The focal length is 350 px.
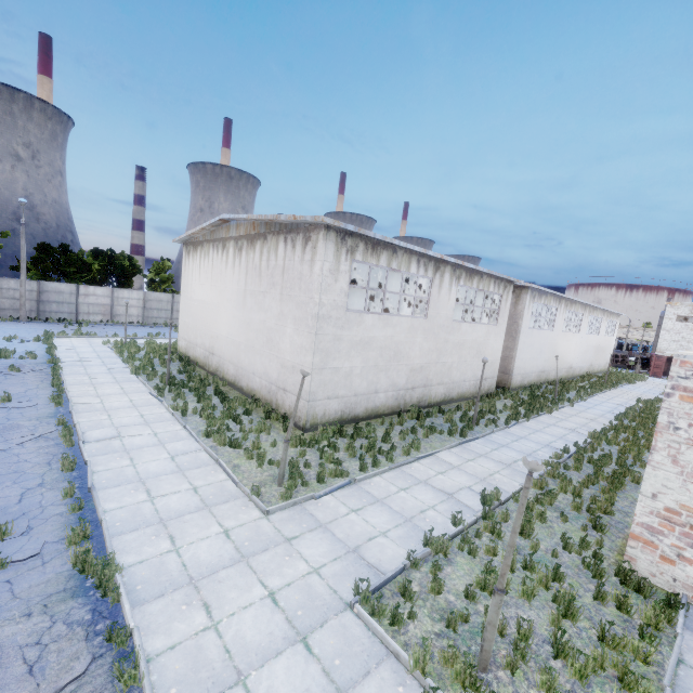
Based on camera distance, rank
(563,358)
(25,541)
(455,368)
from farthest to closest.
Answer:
(563,358)
(455,368)
(25,541)

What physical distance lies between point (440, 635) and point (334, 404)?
30.2 ft

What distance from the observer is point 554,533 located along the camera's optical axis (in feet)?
29.8

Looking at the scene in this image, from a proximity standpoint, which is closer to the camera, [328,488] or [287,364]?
[328,488]

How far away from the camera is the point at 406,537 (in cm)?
819

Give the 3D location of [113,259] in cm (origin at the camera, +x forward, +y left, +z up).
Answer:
(3962, 2668, 997)

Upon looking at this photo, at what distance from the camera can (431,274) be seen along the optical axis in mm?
17312

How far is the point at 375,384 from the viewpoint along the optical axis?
16.0 m

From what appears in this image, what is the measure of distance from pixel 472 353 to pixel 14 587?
2099 cm

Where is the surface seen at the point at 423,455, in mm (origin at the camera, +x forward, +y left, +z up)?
(12633, -2823, -3967)

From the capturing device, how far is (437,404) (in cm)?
1991

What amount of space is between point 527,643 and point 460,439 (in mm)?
9580

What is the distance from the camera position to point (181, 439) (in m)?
11.9

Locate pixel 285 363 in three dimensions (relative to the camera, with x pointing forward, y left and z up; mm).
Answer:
(14695, 2595, -712)

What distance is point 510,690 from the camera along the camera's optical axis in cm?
509

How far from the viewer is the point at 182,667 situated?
191 inches

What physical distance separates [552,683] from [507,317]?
2173cm

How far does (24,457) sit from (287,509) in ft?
24.8

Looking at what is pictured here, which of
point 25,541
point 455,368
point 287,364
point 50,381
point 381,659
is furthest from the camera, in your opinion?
point 455,368

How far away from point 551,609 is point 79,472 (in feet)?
37.5

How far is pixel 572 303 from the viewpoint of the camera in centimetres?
3266

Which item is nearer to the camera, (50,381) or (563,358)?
(50,381)

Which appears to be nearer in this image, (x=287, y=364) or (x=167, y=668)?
(x=167, y=668)
